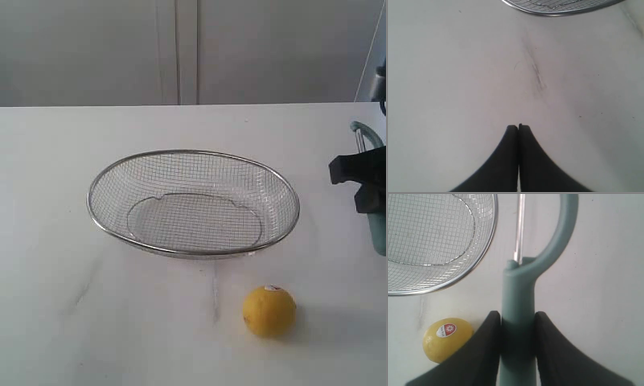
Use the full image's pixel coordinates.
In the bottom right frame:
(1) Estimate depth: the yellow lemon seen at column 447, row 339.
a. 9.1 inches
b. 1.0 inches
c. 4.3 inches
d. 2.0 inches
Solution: a
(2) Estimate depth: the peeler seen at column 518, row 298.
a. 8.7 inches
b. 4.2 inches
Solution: b
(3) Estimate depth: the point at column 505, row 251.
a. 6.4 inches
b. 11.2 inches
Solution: b
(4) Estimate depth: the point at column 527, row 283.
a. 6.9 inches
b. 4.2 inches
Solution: b
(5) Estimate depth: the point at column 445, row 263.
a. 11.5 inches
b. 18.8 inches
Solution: a
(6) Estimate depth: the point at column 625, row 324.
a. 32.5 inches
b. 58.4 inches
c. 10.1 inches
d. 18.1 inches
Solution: c
